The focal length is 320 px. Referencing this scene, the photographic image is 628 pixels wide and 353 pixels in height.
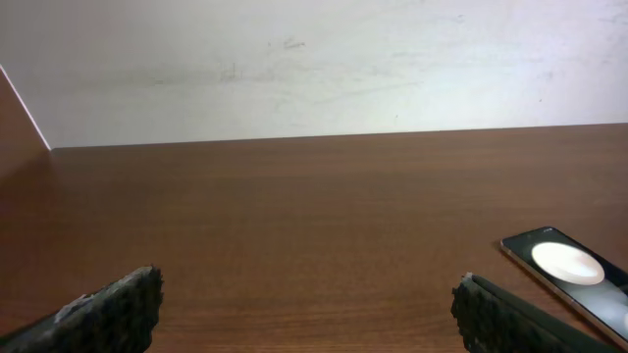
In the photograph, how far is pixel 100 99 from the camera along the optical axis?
599mm

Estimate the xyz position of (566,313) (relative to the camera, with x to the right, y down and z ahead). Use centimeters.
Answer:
(21.3, 11.5, 26.6)

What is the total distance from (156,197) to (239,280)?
0.22 metres

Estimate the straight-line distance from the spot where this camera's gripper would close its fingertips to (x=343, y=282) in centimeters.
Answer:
22.6

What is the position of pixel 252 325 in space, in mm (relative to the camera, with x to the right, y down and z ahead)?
(-54, 128, 274)

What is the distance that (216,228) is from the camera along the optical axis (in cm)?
39.2

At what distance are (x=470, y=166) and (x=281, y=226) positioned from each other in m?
0.31

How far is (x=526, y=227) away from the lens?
36.0cm

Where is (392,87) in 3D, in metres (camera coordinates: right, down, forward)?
(0.140, -0.162, 0.577)

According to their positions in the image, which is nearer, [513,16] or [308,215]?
[308,215]

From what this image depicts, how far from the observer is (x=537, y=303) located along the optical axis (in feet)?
0.91

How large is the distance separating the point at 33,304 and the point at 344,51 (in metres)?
0.53

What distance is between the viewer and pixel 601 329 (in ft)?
0.82

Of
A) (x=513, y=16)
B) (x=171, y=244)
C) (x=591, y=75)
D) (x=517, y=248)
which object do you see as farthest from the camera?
(x=591, y=75)

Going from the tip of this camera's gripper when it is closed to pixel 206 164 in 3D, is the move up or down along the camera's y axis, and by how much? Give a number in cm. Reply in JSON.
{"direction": "up", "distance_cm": 5.6}

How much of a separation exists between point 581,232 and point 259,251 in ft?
1.17

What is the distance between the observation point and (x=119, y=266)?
34.4 centimetres

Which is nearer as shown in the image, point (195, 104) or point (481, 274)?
point (481, 274)

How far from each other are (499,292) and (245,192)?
16.04 inches

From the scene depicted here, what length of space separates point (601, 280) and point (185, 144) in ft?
2.08

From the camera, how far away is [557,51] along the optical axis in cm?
53.7

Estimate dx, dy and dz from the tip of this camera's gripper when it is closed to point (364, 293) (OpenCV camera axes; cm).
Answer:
(4.7, 7.5, 20.1)

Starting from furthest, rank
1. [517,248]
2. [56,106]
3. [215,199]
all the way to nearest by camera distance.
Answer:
[56,106] → [215,199] → [517,248]

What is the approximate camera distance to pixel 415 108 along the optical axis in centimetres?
59.5

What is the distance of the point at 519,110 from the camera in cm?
59.0

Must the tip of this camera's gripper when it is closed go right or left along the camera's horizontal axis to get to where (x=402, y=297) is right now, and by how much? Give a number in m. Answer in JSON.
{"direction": "right", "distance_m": 0.081}

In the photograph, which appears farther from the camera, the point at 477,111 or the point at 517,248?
the point at 477,111
